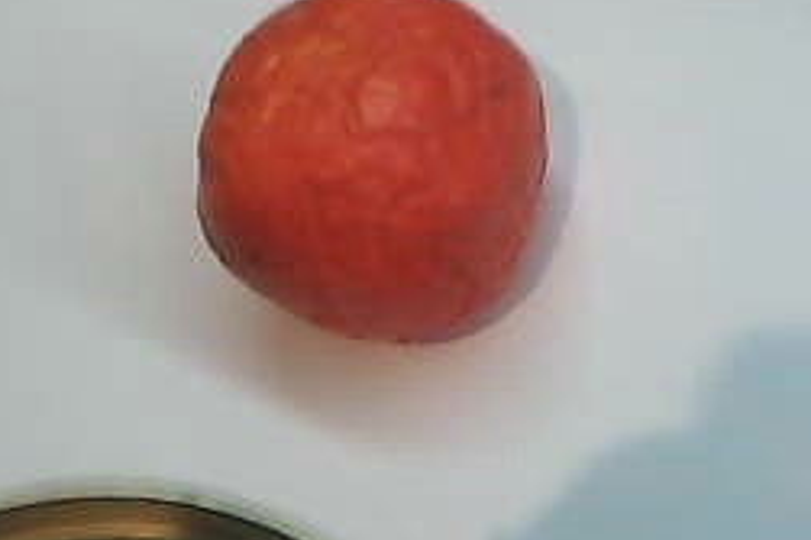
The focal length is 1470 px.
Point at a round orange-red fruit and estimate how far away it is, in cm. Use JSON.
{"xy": [376, 121], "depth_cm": 27.4}
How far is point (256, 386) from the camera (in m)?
0.339
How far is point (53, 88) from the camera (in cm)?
39.5
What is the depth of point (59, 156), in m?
0.385
